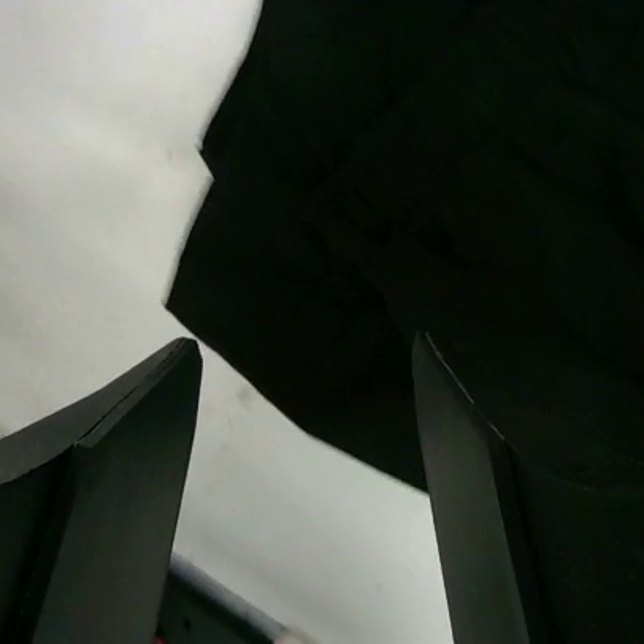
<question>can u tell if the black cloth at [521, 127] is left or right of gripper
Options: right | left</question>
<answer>right</answer>
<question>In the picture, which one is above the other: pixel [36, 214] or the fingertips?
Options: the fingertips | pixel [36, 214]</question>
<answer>pixel [36, 214]</answer>
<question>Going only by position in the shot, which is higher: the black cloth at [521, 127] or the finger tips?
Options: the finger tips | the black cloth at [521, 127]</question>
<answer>the black cloth at [521, 127]</answer>
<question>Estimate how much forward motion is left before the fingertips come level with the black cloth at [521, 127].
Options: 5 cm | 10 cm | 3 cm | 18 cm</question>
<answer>10 cm</answer>
